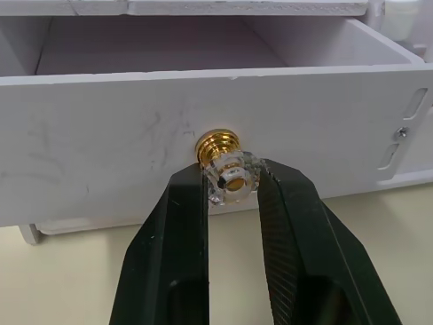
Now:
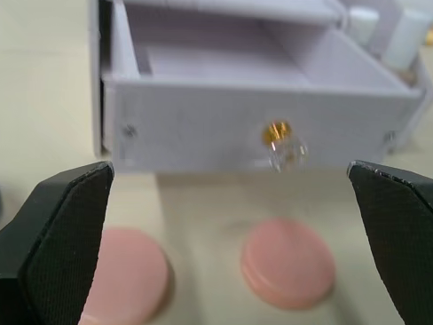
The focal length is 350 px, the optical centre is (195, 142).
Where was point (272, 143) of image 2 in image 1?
moved
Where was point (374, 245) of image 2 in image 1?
on the gripper
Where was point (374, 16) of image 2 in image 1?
out of view
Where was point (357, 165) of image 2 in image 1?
on the gripper
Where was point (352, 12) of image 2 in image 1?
out of view
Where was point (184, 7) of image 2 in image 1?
[105, 14]
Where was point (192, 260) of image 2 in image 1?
out of view
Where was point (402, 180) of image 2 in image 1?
on the gripper
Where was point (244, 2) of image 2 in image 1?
out of view
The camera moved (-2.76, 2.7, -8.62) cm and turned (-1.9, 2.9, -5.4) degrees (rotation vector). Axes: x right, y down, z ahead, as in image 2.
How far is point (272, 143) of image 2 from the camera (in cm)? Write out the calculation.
In image 1: it moved, so can't triangulate
Depth ≈ 16.7 cm
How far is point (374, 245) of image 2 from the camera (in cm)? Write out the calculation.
In image 1: it moves with the camera, so can't triangulate
Depth ≈ 8.8 cm
